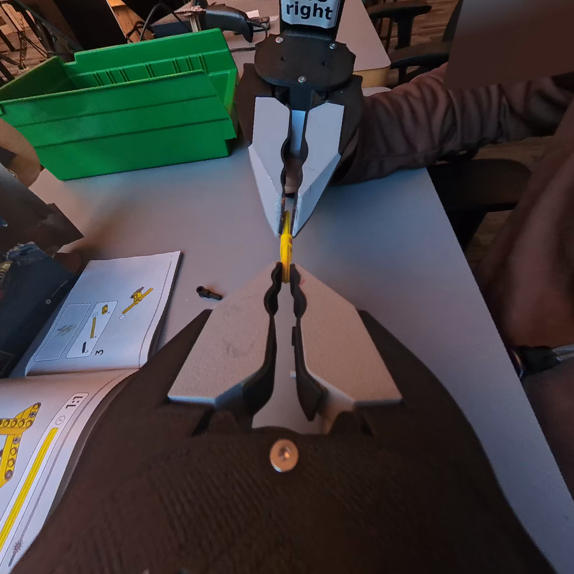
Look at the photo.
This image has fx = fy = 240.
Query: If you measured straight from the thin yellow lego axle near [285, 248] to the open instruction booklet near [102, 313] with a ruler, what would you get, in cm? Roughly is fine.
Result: 19 cm.
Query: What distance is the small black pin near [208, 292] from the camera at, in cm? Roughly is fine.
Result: 21 cm.
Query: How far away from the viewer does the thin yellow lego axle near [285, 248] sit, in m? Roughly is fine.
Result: 0.15 m.
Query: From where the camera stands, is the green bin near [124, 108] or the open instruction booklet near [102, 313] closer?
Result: The open instruction booklet.
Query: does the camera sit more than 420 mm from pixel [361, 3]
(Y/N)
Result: Y.
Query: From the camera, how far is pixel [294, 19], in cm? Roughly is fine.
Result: 17 cm.
